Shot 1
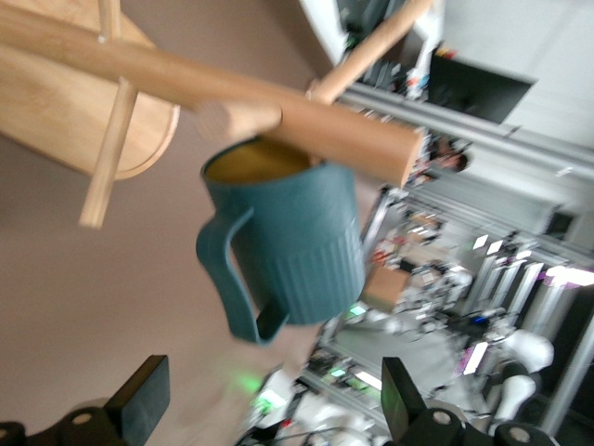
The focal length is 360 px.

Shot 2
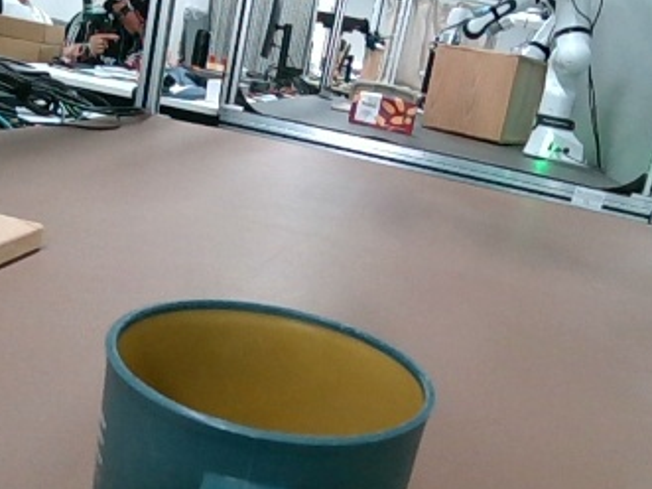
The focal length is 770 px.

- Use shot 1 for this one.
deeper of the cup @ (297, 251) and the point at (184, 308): The point at (184, 308)
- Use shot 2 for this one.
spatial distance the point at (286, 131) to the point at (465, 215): 0.97 m
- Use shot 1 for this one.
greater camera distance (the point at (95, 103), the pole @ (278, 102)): The point at (95, 103)
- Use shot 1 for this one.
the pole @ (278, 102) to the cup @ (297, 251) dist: 0.07 m
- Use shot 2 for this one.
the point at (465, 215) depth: 1.12 m
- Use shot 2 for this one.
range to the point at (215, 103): 2.15 m
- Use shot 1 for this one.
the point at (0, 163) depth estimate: 0.27 m
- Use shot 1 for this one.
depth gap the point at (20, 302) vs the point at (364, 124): 0.19 m
